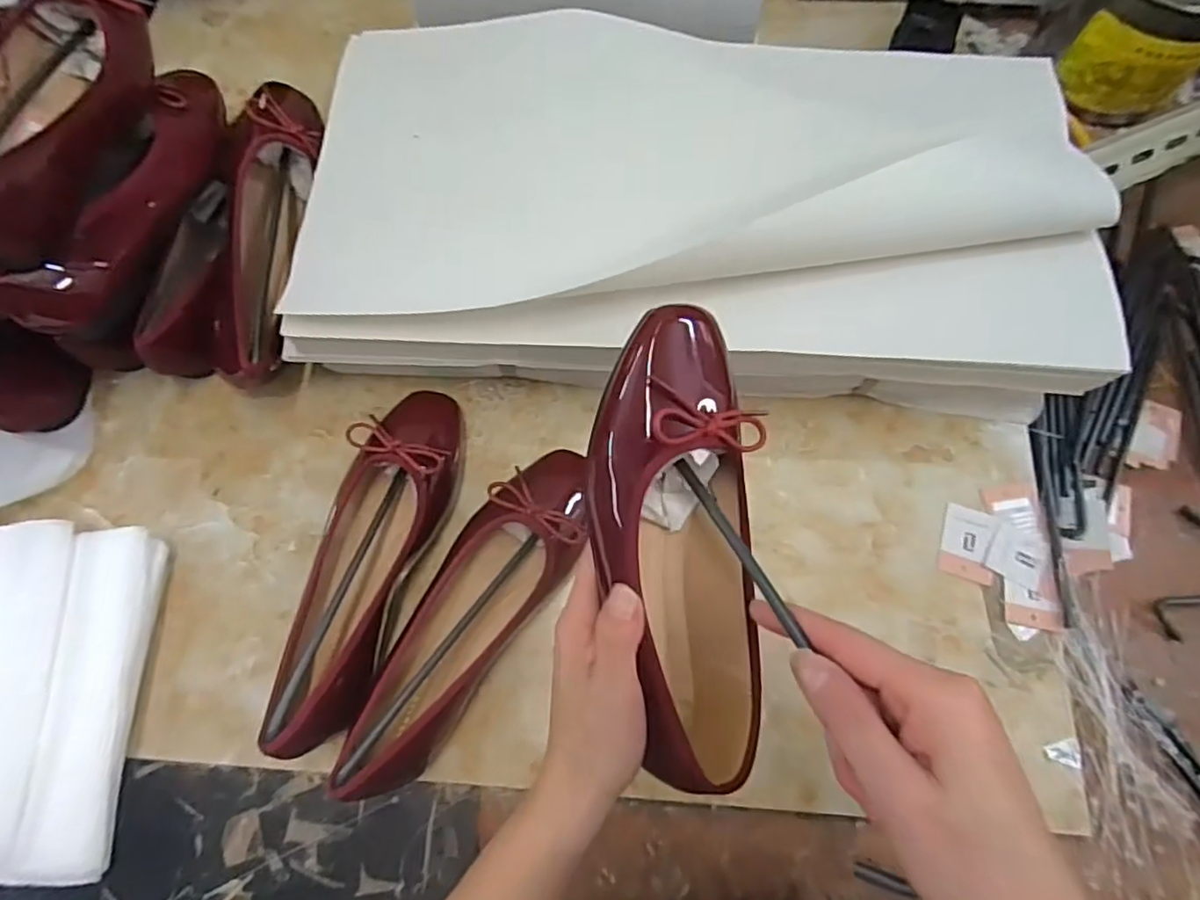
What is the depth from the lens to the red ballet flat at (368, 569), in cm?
40.6
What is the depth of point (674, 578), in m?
0.278
